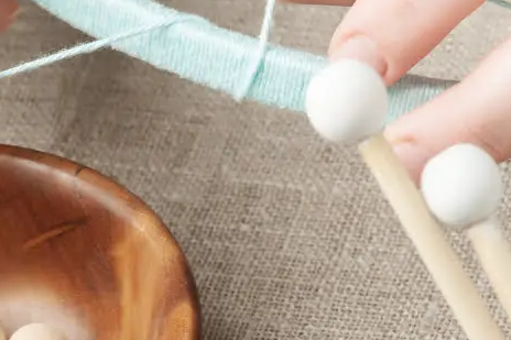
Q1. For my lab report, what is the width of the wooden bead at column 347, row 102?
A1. 1.3 centimeters

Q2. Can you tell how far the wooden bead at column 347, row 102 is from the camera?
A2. 26.6 centimeters

